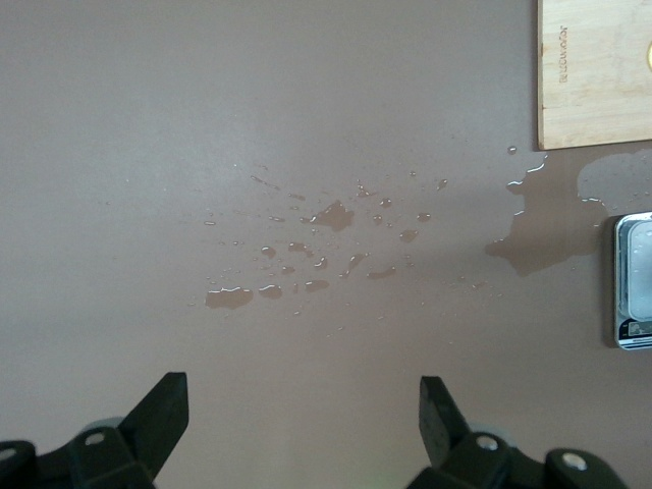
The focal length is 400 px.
Q: Less than 0.4m between the lens and the spot at (x=47, y=193)?
A: no
Q: What's the distance from my viewpoint to the spot at (x=202, y=386)? Answer in a sentence.
A: The scene depth at the spot at (x=202, y=386) is 0.624m.
Q: Where along the depth axis is the spot at (x=68, y=113), counting from the camera? Answer in a sentence.
A: The camera sees the spot at (x=68, y=113) at a depth of 0.549m.
